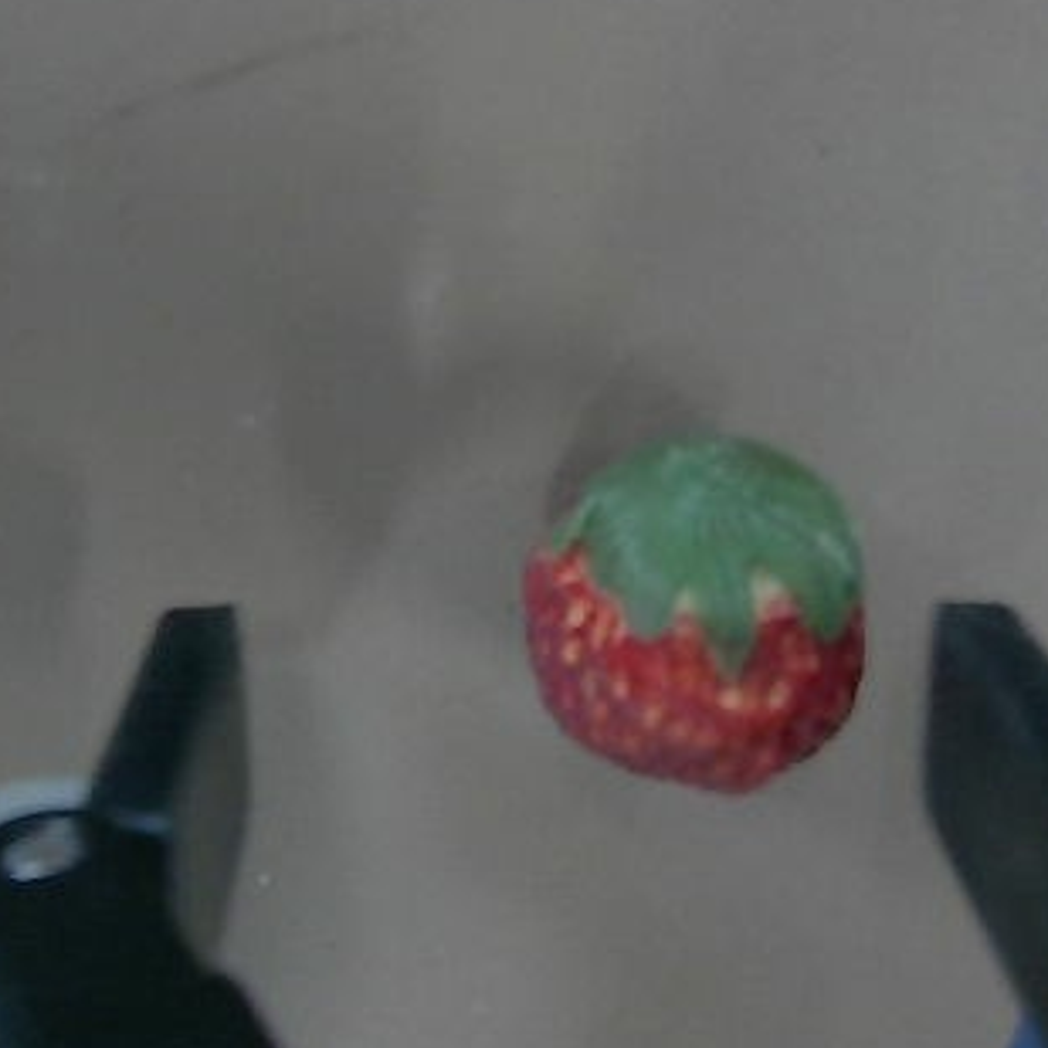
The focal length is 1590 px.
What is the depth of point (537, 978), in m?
0.19
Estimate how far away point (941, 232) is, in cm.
15.0
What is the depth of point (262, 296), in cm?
14.6
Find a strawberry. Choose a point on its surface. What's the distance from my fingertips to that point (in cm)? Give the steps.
Where the fingertips would meet: at (586, 682), depth: about 15.9 cm
Strawberry: at (696, 622), depth: about 13.5 cm
Ahead = object depth - fingertip depth = 13.5 - 15.9 = -2.4 cm
Right of the fingertips: about 0.8 cm
Down from the fingertips: about -1.1 cm
Distance = sqrt(ahead^2 + right^2 + down^2) = sqrt((-2.4)^2 + 0.8^2 + (-1.1)^2) = 2.8 cm
